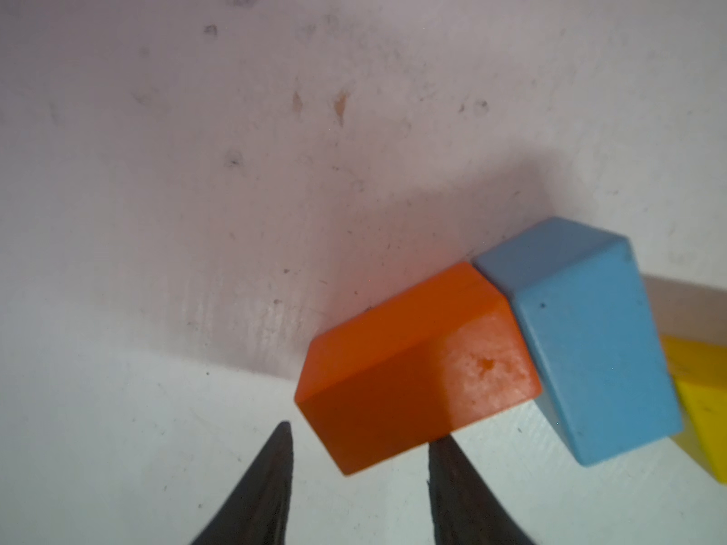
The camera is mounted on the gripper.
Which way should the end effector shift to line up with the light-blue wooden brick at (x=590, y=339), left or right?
right

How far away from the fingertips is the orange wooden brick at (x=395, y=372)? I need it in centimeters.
3.3

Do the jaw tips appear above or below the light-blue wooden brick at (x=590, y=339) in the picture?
below

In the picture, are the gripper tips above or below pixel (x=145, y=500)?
above

